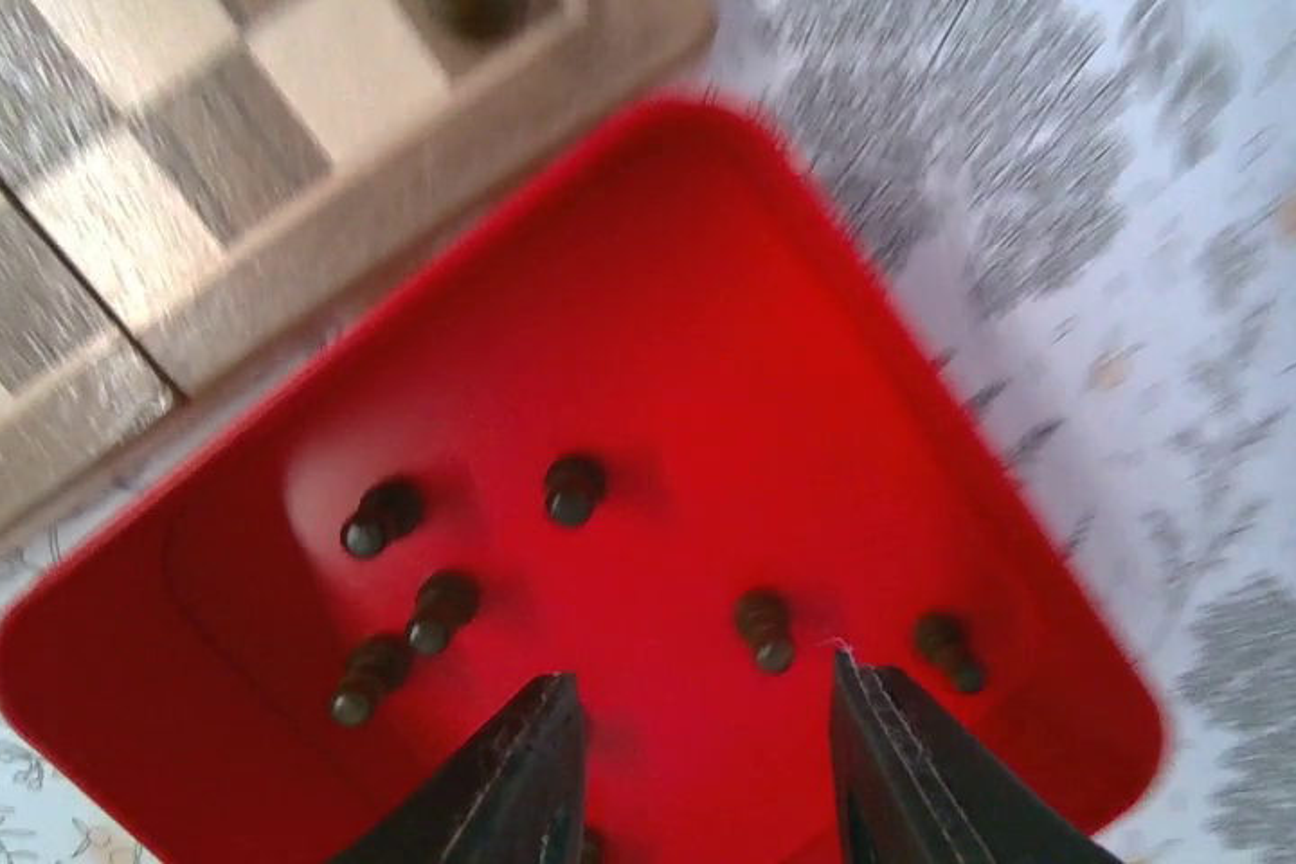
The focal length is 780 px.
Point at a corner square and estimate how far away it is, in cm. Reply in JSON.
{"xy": [225, 139], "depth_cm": 16.0}
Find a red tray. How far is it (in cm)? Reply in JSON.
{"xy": [650, 324], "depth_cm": 19.6}
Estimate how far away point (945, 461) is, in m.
0.209
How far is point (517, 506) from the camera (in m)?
0.202
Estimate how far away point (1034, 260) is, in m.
0.205
